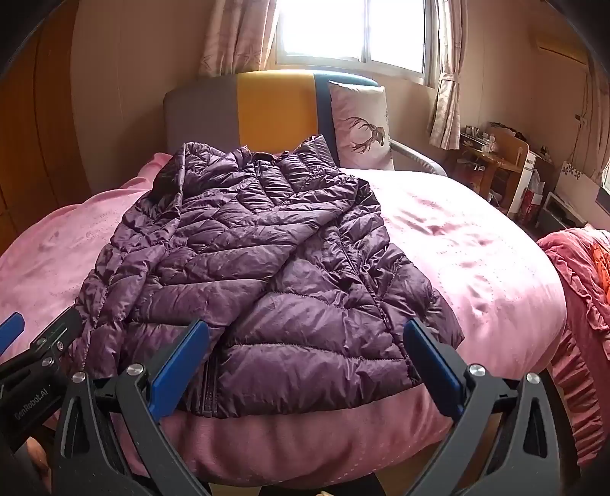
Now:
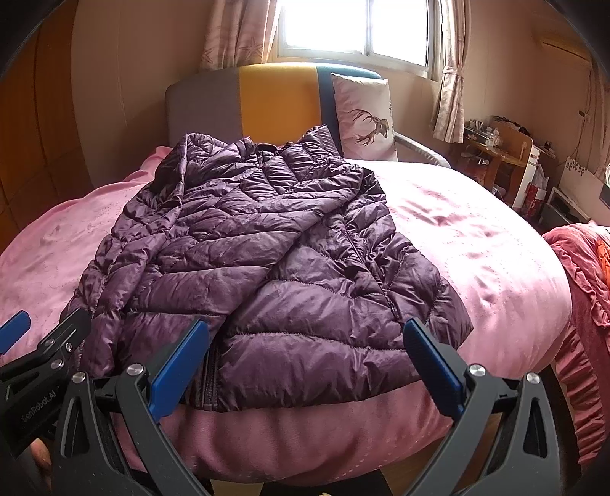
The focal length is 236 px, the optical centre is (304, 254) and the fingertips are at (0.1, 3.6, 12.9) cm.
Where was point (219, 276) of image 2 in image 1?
[217, 289]
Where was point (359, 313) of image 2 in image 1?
[352, 324]
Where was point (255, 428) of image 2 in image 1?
[253, 433]
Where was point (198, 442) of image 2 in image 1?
[198, 447]
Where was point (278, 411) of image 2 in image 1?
[275, 418]
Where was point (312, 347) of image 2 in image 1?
[307, 357]
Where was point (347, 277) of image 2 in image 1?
[341, 289]
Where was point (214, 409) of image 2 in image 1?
[213, 416]
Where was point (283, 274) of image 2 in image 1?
[279, 287]
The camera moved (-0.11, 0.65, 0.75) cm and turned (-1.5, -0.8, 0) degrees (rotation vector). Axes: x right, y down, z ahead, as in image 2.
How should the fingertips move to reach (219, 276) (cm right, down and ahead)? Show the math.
In image 1: (217, 289)
Lens distortion: small
Without the rotation = (217, 289) rotated by (1.5, 0.8, 0) degrees = (221, 283)
Disparity in y = 283 − 276 = 7 px, too small to triangulate
Depth by eye ≈ 17.3 cm
Right of the camera ≈ -6.6 cm
Down from the camera ≈ 1.7 cm
From the fingertips = (right, down, depth) − fingertips = (-6.6, 1.7, 17.3) − (0.1, 3.6, 12.9) = (-6.7, -1.9, 4.4) cm
Between the fingers? no
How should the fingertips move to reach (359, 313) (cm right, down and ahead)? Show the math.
In image 1: (352, 324)
Lens distortion: small
Without the rotation = (352, 324) rotated by (1.5, 0.8, 0) degrees = (355, 318)
Disparity in y = 318 − 313 = 5 px, too small to triangulate
Depth by eye ≈ 18.5 cm
Right of the camera ≈ 4.5 cm
Down from the camera ≈ 4.8 cm
From the fingertips = (right, down, depth) − fingertips = (4.5, 4.8, 18.5) − (0.1, 3.6, 12.9) = (4.4, 1.2, 5.6) cm
Between the fingers? no
